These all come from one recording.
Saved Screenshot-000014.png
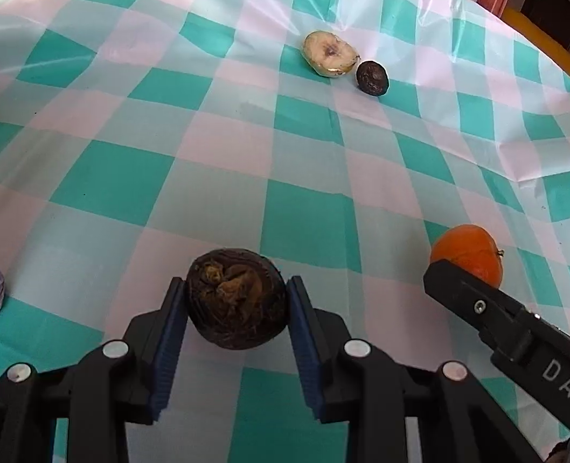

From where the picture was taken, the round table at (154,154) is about 186 mm away.
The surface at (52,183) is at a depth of 149 mm.
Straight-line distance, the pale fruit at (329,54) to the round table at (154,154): 237 mm.
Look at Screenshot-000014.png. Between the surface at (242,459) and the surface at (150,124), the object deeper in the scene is the surface at (150,124).
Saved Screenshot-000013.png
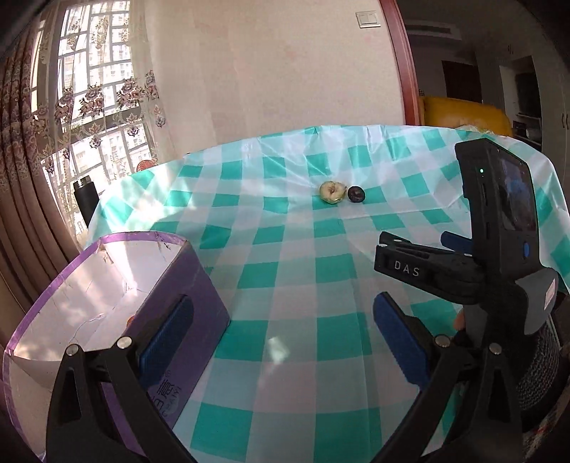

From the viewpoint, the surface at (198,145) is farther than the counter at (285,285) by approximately 677 mm.
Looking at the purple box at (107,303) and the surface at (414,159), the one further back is the surface at (414,159).
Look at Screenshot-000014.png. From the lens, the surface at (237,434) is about 109 mm away.
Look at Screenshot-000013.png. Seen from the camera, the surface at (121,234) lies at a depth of 268 mm.
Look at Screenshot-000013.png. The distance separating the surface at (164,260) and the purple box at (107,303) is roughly 183 mm.
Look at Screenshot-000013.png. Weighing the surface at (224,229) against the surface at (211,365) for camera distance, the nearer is the surface at (211,365).
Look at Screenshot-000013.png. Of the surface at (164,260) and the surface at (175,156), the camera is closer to the surface at (164,260).
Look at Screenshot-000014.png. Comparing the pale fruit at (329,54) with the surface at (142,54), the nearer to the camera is the surface at (142,54).
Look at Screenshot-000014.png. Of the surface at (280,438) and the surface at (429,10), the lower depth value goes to the surface at (280,438).
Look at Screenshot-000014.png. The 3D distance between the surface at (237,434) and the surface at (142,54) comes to 302 mm.
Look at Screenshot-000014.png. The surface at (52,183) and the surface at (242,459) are 166 mm apart.
